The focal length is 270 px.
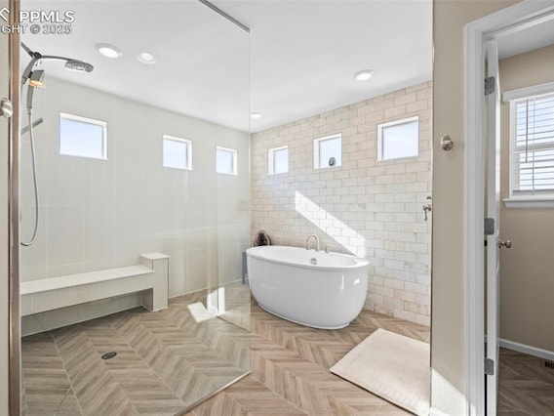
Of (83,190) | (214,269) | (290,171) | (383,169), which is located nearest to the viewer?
(83,190)

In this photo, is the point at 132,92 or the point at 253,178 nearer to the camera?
the point at 132,92

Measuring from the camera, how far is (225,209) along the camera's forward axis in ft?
6.94

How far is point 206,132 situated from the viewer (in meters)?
1.96

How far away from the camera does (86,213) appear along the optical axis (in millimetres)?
1433

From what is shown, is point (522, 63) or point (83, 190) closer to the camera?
point (83, 190)

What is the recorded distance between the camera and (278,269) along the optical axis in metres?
2.91

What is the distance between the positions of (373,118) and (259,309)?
270 centimetres

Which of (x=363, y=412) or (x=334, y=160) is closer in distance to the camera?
(x=363, y=412)

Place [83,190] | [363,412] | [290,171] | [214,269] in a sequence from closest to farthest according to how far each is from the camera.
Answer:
[83,190] < [363,412] < [214,269] < [290,171]

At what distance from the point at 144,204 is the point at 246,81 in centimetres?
124

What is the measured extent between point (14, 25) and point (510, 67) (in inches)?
135

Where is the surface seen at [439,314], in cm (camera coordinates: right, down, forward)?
(92, 61, 157)

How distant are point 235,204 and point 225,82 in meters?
0.95

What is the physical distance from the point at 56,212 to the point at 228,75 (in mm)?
1485

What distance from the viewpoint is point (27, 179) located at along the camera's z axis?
114 cm

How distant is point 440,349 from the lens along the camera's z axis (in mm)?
1568

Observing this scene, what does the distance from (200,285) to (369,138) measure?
260 centimetres

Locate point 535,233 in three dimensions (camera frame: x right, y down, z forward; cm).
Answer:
(215, 22, 233)

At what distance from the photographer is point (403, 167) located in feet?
10.0

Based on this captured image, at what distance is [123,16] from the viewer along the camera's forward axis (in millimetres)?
1594

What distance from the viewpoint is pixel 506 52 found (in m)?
2.39

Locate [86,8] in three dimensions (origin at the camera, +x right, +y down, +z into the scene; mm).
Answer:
(-1092, -1138, 1466)
